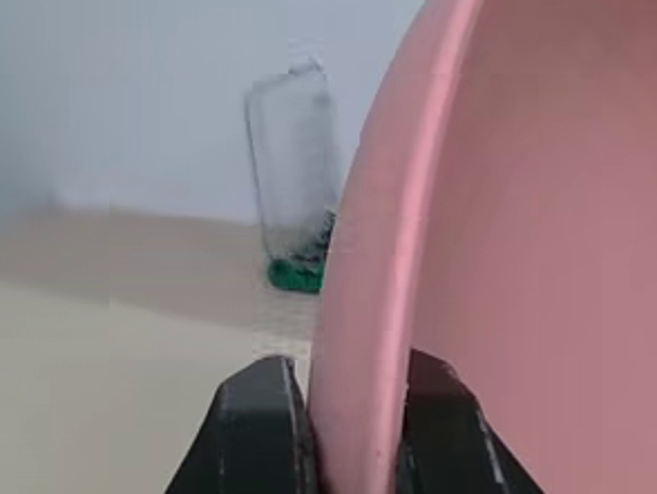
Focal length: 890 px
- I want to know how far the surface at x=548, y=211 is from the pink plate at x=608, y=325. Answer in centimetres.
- ~3 cm
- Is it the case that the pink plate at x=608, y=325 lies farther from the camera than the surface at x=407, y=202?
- yes
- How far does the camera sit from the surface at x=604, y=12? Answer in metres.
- Approximately 0.16 m.
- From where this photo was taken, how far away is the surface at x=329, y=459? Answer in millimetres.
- Its depth is about 72 mm.
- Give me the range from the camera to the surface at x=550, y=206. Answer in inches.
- Roughly 6 in from the viewpoint.
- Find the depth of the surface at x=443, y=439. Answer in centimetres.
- It's 7 cm away.
